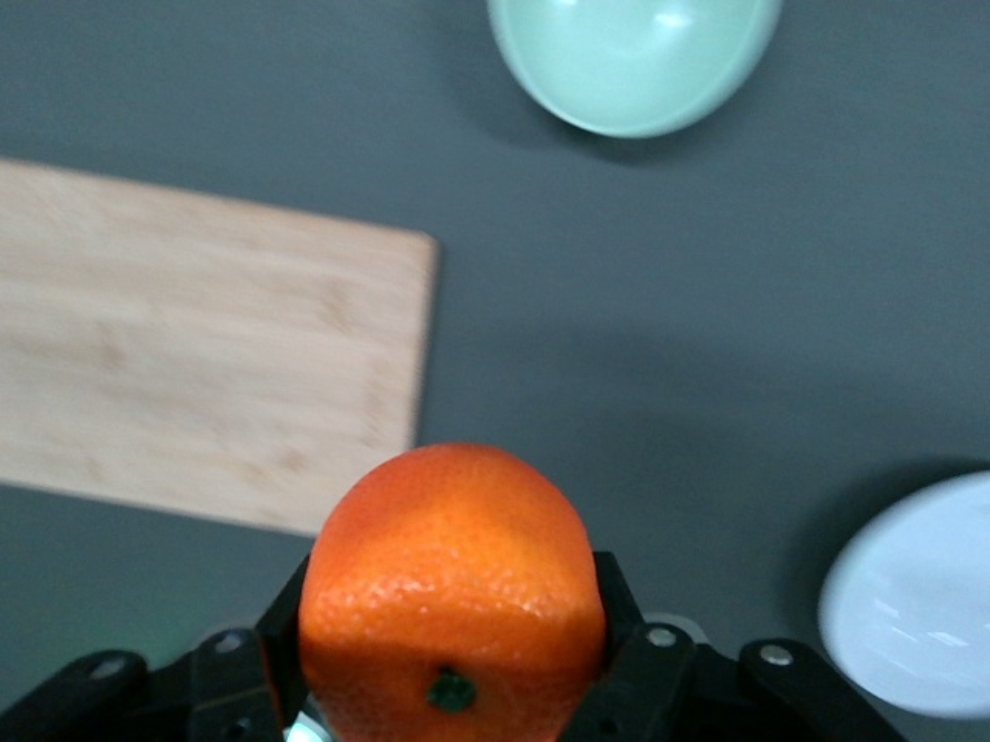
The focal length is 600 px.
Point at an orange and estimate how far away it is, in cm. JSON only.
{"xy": [452, 617], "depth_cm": 11.1}
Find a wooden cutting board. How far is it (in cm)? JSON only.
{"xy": [211, 356], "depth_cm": 40.8}
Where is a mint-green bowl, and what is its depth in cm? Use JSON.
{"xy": [624, 68], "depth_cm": 32.9}
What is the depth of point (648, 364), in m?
0.408
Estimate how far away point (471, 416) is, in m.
0.427
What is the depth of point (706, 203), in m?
0.368
